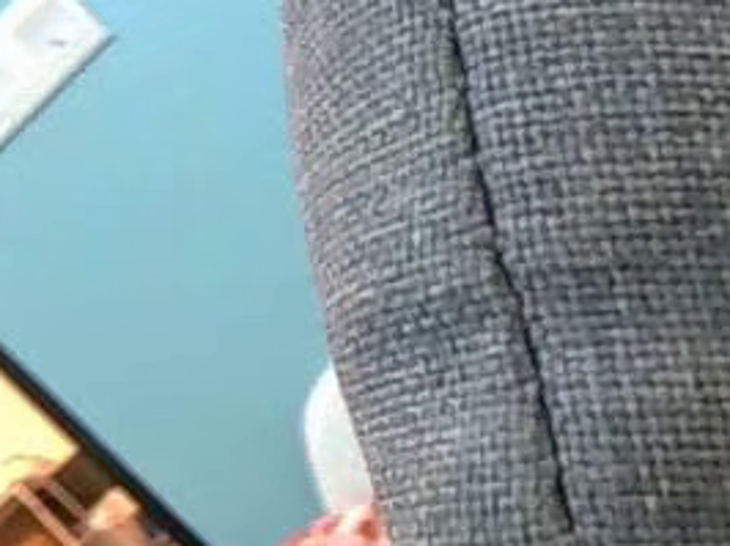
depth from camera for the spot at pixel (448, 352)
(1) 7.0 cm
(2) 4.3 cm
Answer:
1
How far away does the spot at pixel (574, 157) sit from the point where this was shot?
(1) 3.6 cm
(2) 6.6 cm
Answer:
2
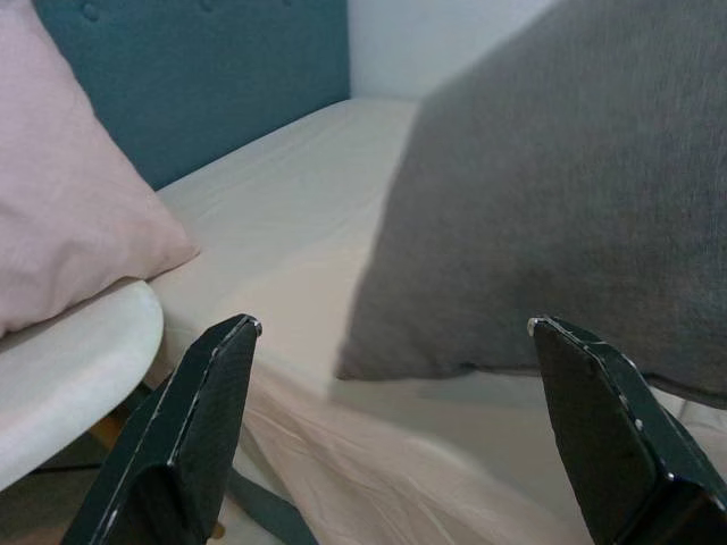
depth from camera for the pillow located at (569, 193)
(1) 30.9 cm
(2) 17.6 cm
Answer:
2
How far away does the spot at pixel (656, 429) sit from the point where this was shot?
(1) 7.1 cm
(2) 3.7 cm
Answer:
1
